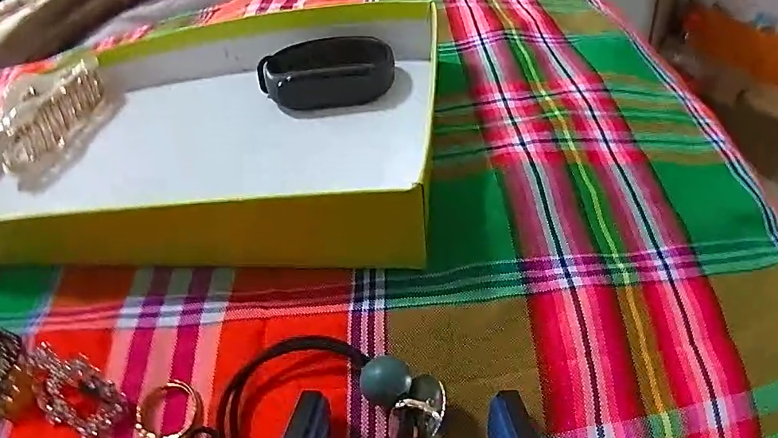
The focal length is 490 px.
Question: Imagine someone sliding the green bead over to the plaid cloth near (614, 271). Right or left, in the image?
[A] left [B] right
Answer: [B]

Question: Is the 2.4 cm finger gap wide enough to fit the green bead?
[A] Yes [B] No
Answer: [A]

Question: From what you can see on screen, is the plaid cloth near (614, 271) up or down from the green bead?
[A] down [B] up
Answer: [B]

